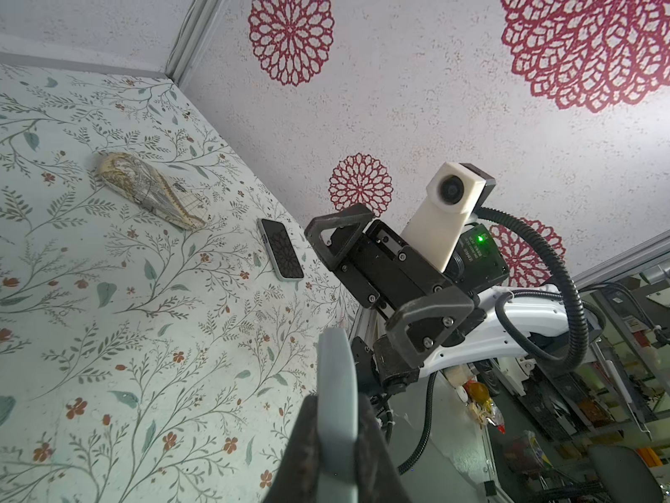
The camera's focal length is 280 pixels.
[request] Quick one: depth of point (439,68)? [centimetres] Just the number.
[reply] 58.4
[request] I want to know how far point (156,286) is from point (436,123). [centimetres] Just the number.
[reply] 61.3
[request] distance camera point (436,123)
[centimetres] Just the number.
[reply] 62.6
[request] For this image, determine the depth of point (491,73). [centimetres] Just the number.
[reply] 56.2
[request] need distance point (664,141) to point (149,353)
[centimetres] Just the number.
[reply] 93.4
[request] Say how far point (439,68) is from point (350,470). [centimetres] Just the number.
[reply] 69.1
